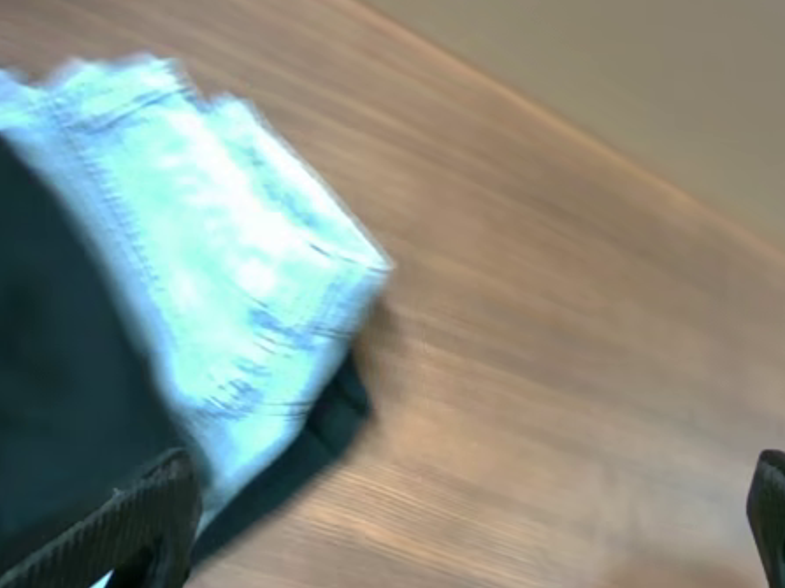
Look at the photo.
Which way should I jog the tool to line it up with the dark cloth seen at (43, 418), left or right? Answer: Left.
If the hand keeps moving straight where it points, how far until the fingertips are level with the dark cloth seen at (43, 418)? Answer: Roughly 13 cm.
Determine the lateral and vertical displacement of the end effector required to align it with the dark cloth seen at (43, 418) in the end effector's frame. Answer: 19 cm to the left, then 9 cm down.
